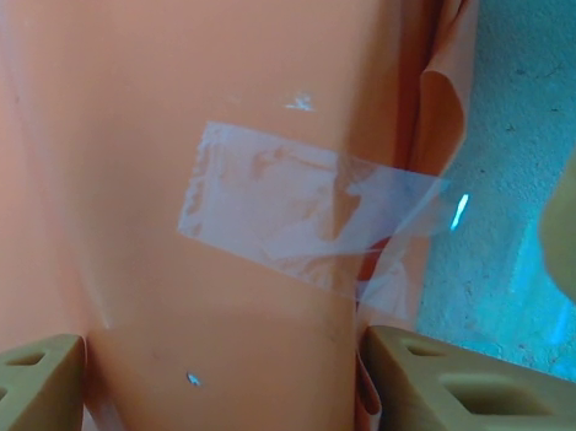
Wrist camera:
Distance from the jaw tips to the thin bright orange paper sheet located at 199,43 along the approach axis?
2 centimetres
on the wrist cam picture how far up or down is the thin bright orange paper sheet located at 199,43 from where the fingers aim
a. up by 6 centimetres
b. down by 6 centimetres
a. up by 6 centimetres
